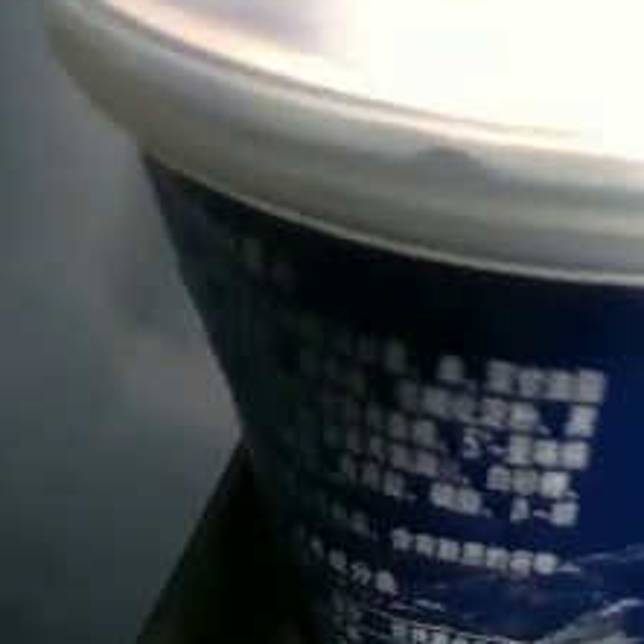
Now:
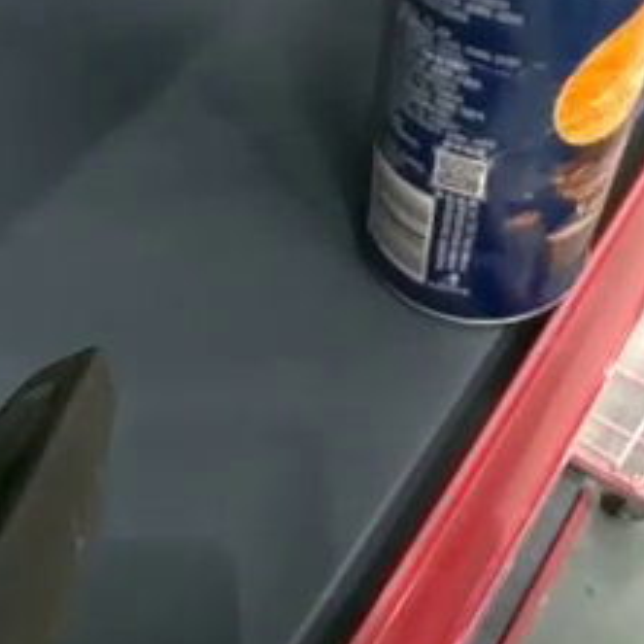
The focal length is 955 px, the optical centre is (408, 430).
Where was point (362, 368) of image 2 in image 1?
out of view
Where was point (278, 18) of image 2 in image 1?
[98, 513]
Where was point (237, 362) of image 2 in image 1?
out of view
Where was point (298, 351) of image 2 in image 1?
out of view
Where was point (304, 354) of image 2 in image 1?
out of view
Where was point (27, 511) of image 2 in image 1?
on the gripper
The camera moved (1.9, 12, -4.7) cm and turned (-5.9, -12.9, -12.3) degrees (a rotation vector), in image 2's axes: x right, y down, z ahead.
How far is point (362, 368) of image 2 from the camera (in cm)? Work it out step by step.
Match in image 1: out of view, so can't triangulate
Depth by eye ≈ 25.1 cm
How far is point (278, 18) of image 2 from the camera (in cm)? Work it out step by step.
Match in image 1: (98, 513)
Lens distortion: small
Corrected for the turn = (98, 513) rotated by (5.9, 12.9, 12.3) degrees = (322, 371)
Disparity in y = 371 − 18 = 353 px
Pixels from centre = 371 − 430 = -59 px
Depth = (focal length × move down − pixels from centre × move ahead) / disparity = (955 × 12 − (-59) × (-4.7)) / 353 = (11460 − 277.3) / 353 = 11182.7 / 353 = 31.7 cm
